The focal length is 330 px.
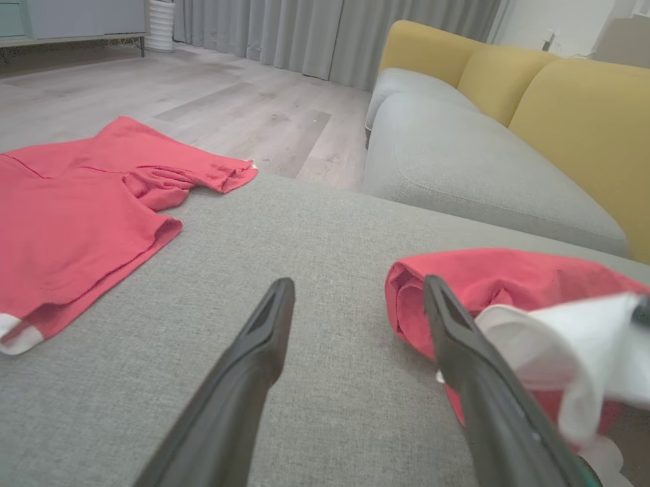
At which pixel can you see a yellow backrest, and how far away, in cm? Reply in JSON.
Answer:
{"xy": [634, 136], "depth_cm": 75.8}

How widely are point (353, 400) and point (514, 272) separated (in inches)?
5.52

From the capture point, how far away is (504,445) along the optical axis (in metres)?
0.053

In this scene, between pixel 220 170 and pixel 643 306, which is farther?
pixel 220 170

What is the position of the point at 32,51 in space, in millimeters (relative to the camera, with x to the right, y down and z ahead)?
(-1843, -1218, 2198)

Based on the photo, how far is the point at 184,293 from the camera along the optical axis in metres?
0.244

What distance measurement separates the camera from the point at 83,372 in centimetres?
18.9

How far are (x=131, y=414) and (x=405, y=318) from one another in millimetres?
165

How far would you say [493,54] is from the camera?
6.330ft

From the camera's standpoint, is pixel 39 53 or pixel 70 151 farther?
pixel 39 53

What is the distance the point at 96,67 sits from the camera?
2166 mm

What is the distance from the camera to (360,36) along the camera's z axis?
3.353 meters

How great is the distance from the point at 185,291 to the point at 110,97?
6.381 ft

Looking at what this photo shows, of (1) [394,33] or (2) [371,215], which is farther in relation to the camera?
(1) [394,33]

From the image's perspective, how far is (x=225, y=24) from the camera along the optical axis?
11.422ft

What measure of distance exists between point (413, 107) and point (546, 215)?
2.301ft

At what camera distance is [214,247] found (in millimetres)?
292

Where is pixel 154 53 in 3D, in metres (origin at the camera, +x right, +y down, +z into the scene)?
(-1.404, -1.579, 2.888)
